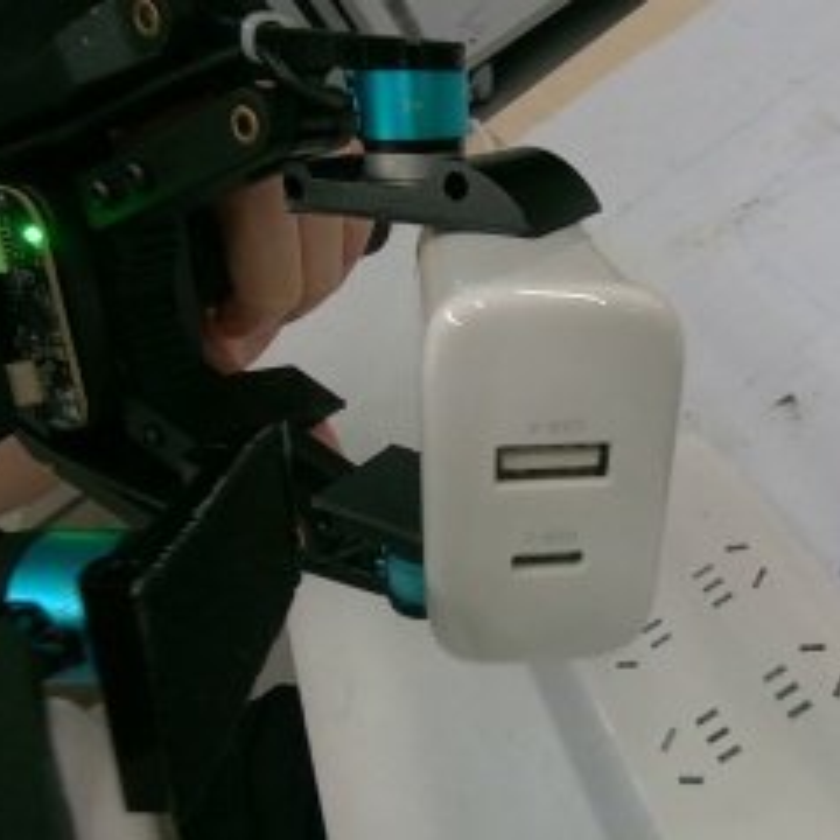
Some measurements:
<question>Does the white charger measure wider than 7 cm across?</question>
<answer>no</answer>
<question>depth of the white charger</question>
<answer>I'd estimate 8.8 cm.</answer>
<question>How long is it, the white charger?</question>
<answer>5.7 cm or so.</answer>
